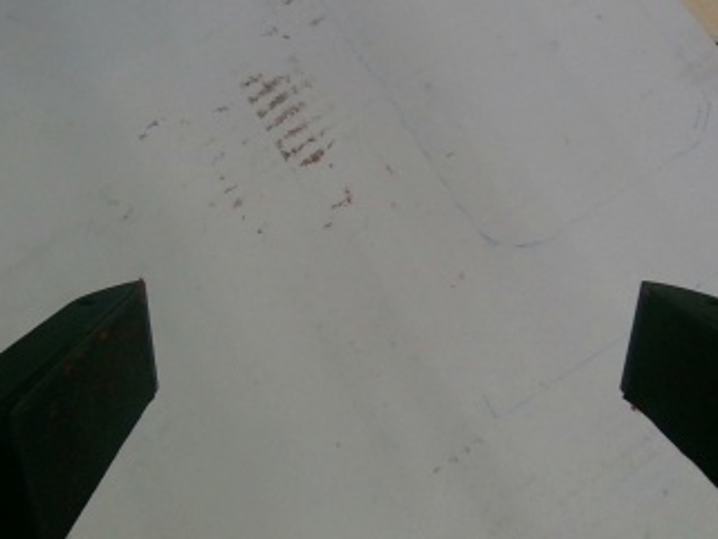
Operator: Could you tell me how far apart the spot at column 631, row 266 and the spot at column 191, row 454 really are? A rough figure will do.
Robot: 0.28 m.
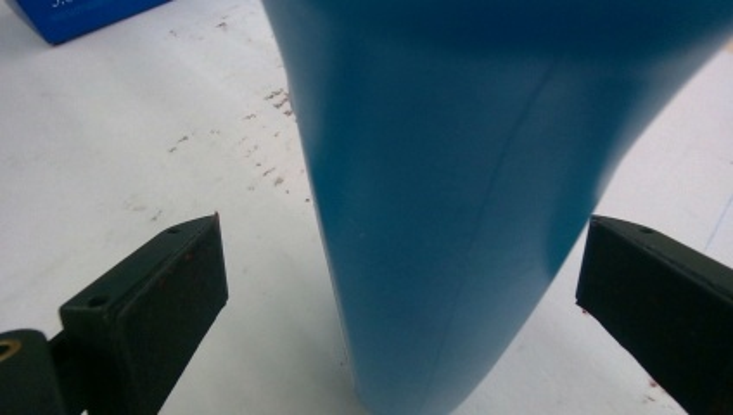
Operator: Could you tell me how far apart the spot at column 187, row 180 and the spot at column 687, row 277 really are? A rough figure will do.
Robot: 0.23 m.
